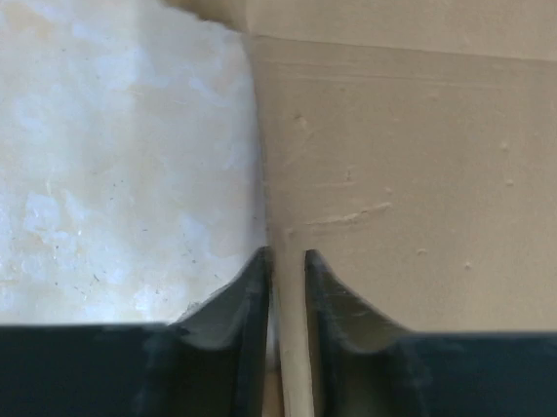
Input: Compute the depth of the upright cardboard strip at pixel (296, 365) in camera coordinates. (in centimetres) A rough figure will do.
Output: The upright cardboard strip at pixel (296, 365) appears at a camera distance of 21 centimetres.
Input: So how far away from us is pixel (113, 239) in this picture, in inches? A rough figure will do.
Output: Pixel (113, 239) sits 7 inches from the camera.
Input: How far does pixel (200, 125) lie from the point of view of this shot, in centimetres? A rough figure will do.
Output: In camera coordinates, pixel (200, 125) has a depth of 18 centimetres.
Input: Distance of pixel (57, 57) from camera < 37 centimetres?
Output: Yes.
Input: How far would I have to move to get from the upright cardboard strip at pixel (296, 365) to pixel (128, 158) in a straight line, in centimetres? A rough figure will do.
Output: Going straight from the upright cardboard strip at pixel (296, 365) to pixel (128, 158) covers 14 centimetres.
